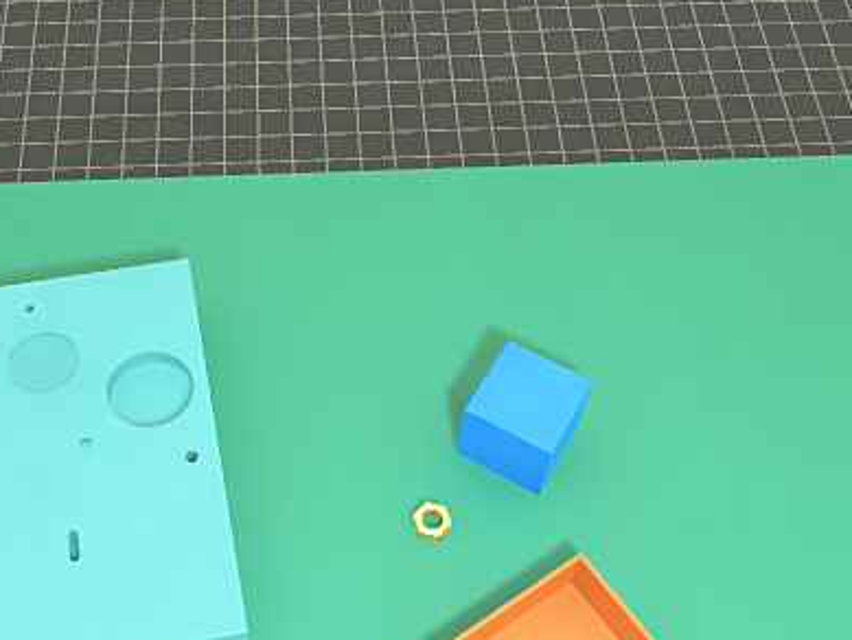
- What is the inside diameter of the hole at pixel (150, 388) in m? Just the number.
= 0.043
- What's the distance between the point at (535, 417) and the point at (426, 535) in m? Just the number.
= 0.078
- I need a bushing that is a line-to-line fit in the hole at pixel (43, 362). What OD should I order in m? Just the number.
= 0.036
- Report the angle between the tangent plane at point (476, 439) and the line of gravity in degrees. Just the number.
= 0
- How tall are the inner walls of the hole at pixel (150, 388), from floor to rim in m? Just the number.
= 0.011
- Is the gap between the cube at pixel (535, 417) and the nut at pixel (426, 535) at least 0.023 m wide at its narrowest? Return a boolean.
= True
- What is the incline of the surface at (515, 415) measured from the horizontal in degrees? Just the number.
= 0
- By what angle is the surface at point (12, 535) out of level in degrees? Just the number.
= 0
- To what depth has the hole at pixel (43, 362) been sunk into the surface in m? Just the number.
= 0.003
